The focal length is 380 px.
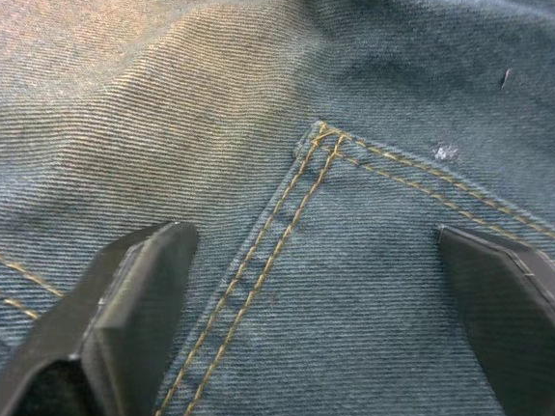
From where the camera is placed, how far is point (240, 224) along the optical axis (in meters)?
0.102

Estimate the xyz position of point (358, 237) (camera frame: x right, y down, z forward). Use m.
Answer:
(0.022, 0.008, 0.102)

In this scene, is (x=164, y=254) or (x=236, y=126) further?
(x=236, y=126)

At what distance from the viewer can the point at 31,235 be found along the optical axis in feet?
0.305

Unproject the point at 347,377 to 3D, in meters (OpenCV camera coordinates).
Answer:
(0.017, 0.041, 0.090)

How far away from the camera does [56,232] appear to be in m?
0.094

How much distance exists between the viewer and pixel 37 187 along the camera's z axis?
93 mm

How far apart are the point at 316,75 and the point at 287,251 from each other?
55mm

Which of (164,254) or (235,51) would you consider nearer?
(164,254)

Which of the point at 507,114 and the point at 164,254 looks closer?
the point at 164,254

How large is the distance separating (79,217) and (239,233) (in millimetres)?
40

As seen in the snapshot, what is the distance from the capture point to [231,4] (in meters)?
0.120

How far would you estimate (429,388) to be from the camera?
0.295 ft

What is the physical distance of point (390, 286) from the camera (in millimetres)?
99

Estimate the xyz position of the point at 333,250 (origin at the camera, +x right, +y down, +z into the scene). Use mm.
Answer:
(15, 11, 101)

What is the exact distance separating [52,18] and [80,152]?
58 millimetres

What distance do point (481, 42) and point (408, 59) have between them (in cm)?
2.2

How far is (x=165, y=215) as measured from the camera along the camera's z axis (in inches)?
4.00

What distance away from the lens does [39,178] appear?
94 millimetres

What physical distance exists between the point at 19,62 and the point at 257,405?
116mm
